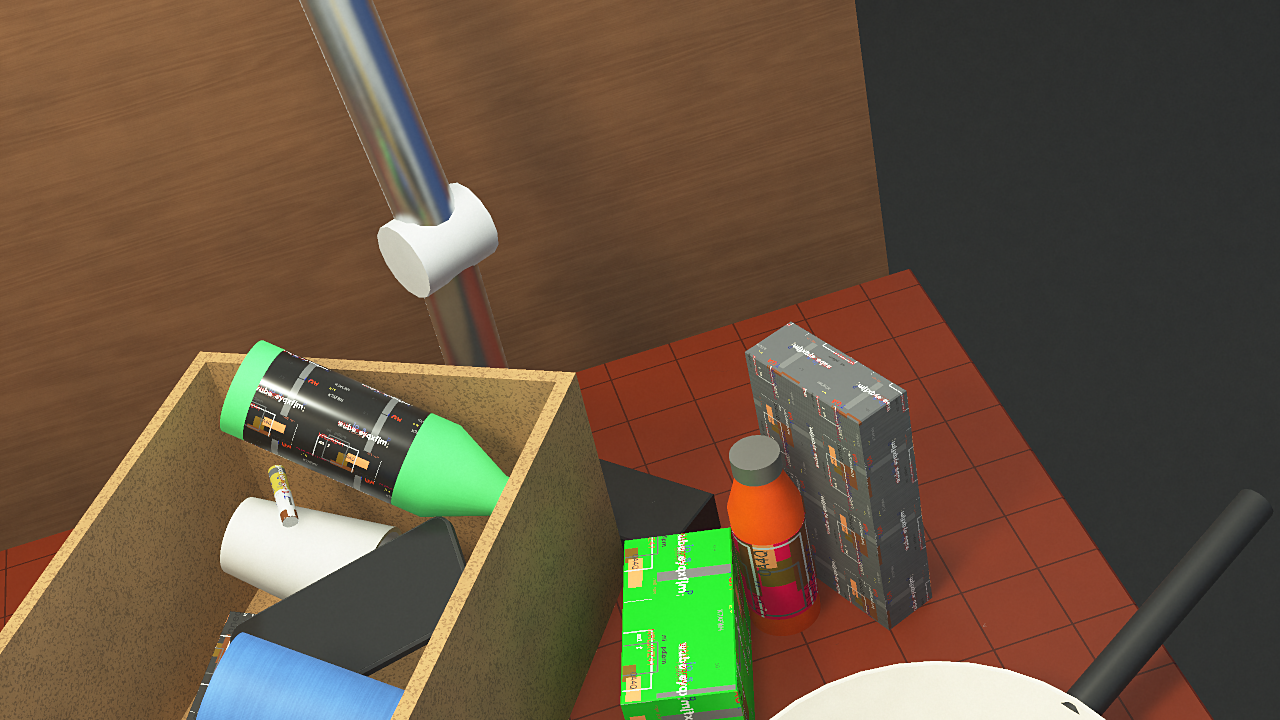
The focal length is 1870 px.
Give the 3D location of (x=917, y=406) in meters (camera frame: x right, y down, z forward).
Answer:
(0.192, 0.032, 1.293)

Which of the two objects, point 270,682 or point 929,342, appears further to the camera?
point 929,342

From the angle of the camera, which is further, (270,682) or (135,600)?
(135,600)

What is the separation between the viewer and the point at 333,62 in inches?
45.62

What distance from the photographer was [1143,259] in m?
2.681

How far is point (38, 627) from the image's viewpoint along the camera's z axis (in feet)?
3.434

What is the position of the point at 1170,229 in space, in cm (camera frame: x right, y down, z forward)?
(77.2, -19.0, 272.3)

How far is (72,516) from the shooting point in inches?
57.83

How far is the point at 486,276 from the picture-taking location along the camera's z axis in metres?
1.436

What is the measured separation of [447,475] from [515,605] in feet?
0.309

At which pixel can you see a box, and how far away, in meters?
[846,469], 1.075 meters

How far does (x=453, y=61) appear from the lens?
1323 mm

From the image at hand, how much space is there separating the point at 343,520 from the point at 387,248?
0.191m

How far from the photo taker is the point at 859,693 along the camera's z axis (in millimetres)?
1058

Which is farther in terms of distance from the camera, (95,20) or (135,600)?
(95,20)

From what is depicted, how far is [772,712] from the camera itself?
3.636ft

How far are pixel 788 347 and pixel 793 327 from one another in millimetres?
19

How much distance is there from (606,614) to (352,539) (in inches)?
6.65
